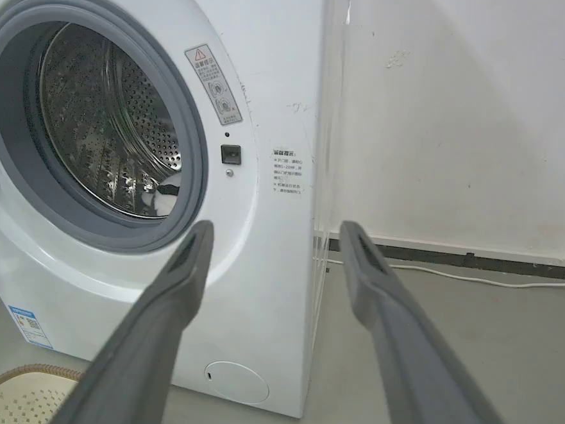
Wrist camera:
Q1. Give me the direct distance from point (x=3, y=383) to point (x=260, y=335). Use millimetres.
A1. 406 millimeters

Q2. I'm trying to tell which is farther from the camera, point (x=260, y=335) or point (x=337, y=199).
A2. Point (x=337, y=199)

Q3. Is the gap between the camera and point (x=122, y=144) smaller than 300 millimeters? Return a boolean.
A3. False

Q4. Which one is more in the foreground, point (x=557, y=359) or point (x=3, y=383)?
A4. Point (x=3, y=383)

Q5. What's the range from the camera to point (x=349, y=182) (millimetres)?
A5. 867 millimeters

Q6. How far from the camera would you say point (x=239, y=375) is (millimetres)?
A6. 507 millimeters

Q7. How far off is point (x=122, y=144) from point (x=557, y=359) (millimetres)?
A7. 936 millimeters

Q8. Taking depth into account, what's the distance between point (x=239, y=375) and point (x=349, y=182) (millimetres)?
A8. 561 millimeters

